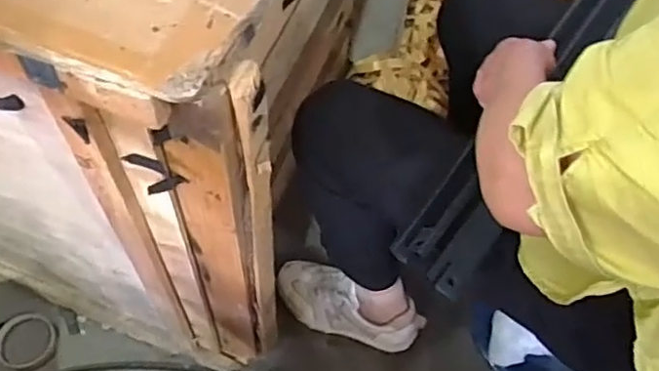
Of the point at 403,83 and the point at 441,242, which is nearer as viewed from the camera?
the point at 441,242

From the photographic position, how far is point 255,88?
42.7 cm

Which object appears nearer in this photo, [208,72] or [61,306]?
[208,72]

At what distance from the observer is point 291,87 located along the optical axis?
93.1cm

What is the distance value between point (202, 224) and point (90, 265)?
0.28 meters

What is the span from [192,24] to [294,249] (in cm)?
68.2

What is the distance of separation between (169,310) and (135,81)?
17.54 inches

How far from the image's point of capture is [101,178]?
1.657 feet

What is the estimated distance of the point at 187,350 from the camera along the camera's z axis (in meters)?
0.90

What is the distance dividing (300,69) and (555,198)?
0.64 m

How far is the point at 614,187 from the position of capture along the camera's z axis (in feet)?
1.10

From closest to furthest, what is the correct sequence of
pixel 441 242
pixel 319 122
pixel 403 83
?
pixel 441 242
pixel 319 122
pixel 403 83

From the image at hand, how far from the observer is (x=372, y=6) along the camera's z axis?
110.1 centimetres

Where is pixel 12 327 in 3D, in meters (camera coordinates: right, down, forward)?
(-0.468, 0.209, 0.923)

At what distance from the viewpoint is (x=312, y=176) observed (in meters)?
0.69

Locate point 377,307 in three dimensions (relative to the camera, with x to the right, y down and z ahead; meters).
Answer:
(0.067, 0.168, 0.881)

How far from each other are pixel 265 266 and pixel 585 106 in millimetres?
387

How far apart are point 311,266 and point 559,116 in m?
0.65

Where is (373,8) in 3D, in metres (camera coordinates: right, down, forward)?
(0.076, -0.303, 1.104)

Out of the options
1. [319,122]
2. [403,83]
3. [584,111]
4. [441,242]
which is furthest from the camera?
[403,83]

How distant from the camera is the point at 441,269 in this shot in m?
0.57

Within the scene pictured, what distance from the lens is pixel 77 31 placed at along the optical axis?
38.9 centimetres

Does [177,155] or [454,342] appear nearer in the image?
[177,155]
